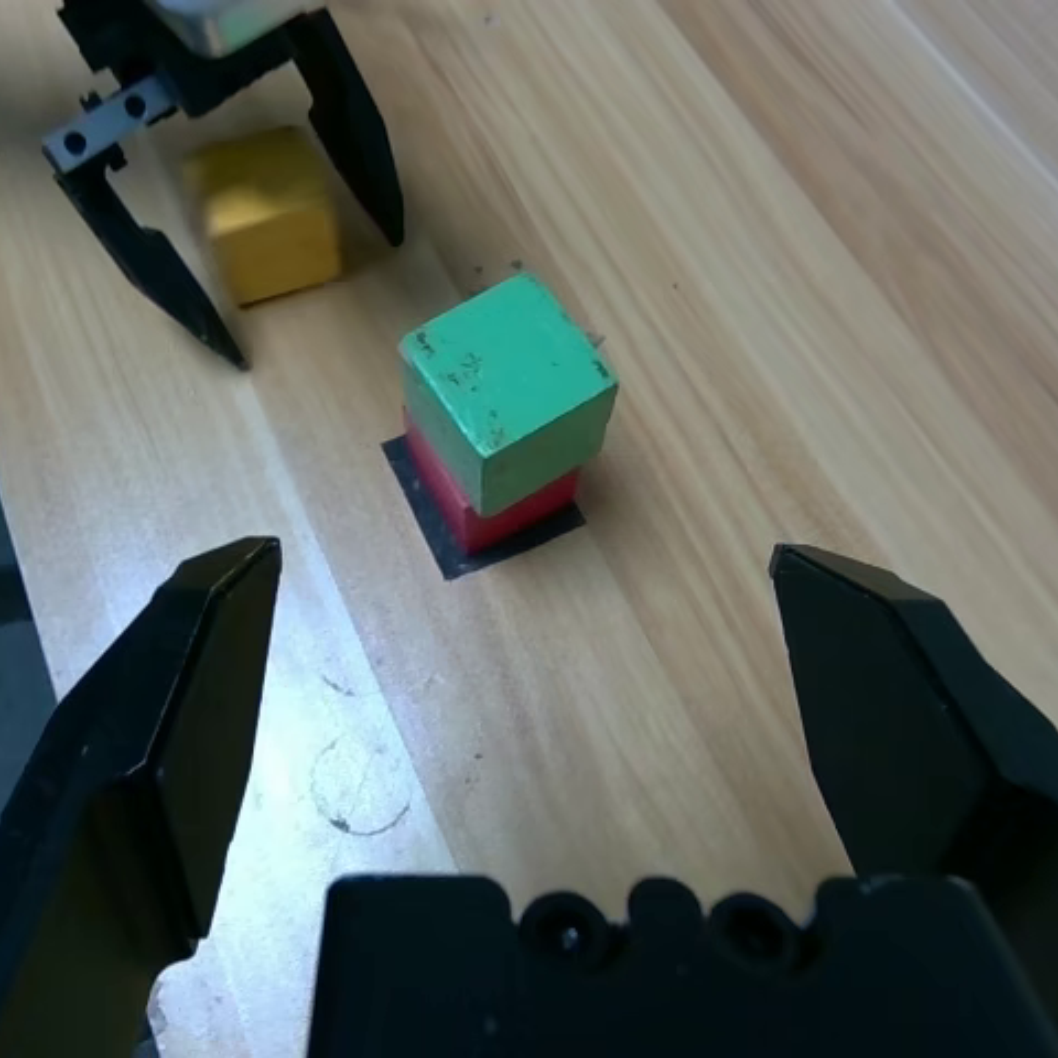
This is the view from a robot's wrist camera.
If the arm was aimed at the yellow block near [263, 212] but stopped at the green block near [505, 389], on which side of its target did it miss, left or right? Answer: right
To slide the yellow block near [263, 212] toward the centre of the photo, which side of it should I push, right or left? Answer: left
